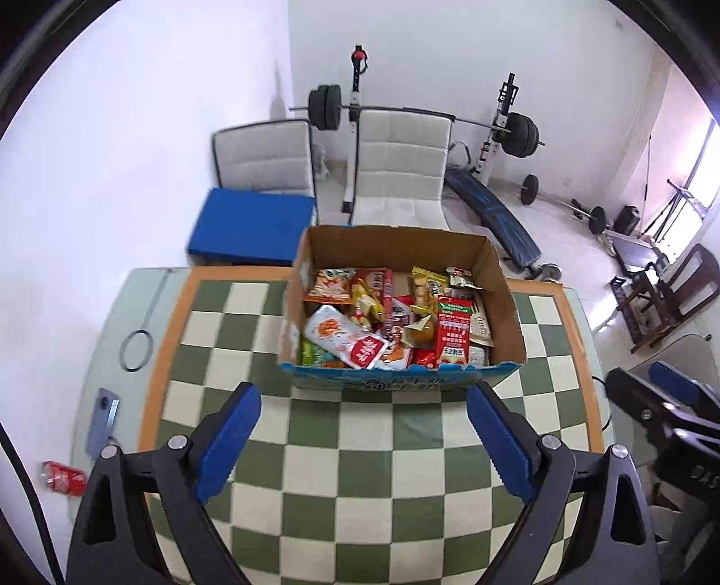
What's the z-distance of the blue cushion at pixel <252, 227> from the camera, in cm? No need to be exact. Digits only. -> 92
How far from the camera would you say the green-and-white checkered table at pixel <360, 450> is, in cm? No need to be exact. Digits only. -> 37
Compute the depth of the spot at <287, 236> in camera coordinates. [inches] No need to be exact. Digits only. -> 37
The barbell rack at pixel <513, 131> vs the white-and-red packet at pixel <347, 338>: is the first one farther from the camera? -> Yes
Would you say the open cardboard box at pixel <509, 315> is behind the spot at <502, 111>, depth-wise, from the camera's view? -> No
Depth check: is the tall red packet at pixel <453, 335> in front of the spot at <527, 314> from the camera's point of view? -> Yes
